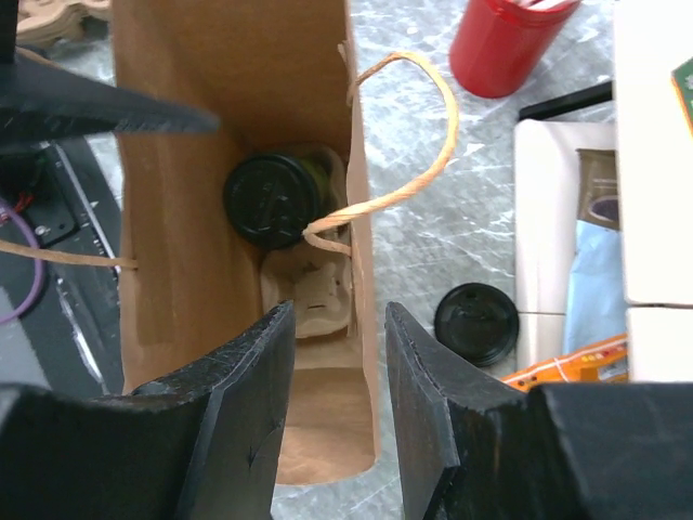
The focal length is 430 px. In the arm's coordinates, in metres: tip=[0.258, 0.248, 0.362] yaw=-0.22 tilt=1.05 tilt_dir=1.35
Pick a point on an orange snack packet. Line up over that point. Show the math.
Orange snack packet: at (600, 362)
Where the gripper would land: (353, 325)
Offset right in the picture ≈ 0.239 m
Offset up in the picture ≈ -0.036 m
Picture right, in the arm's axes = (cos(yaw), sin(yaw)) = (cos(-0.22), sin(-0.22)) = (0.976, -0.218)
Picture up, in the arm's axes = (-sin(yaw), cos(yaw)) = (0.218, 0.976)
Move = offset right × picture right + offset up × picture up = 0.239 × (0.976, -0.218) + (-0.036) × (0.218, 0.976) = (0.225, -0.087) m
Goal = tip + move = (0.258, 0.248) + (0.225, -0.087) = (0.483, 0.161) m
Length of the move = √(0.225² + (-0.087)²) = 0.241 m
Already lined up (within 0.02 m)? 0.241 ≥ 0.02, so no
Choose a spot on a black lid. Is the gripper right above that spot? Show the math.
Black lid: at (478, 320)
Where the gripper would land: (353, 325)
Offset right in the picture ≈ 0.138 m
Offset up in the picture ≈ 0.006 m
Picture right, in the arm's axes = (cos(yaw), sin(yaw)) = (cos(-0.22), sin(-0.22)) = (0.976, -0.218)
Picture up, in the arm's axes = (-sin(yaw), cos(yaw)) = (0.218, 0.976)
Move = offset right × picture right + offset up × picture up = 0.138 × (0.976, -0.218) + 0.006 × (0.218, 0.976) = (0.136, -0.024) m
Goal = tip + move = (0.258, 0.248) + (0.136, -0.024) = (0.394, 0.224) m
Length of the move = √(0.136² + (-0.024)²) = 0.138 m
Lined up (within 0.02 m)? 0.138 ≥ 0.02, so no
